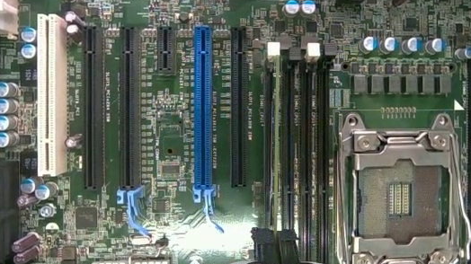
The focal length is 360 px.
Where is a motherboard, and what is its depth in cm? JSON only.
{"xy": [282, 92], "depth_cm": 20.8}
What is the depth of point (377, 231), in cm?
21.0
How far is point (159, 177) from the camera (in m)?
0.205
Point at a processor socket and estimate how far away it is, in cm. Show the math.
Pixel: (403, 221)
Endpoints: (335, 197), (463, 198)
Span in pixels = √((463 − 335)² + (198 − 197)²) = 128 px
True span ≈ 7.9 cm
Depth = focal length × true span ÷ span in pixels = 360 × 7.9 ÷ 128 = 22.2 cm
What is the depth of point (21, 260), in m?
0.189
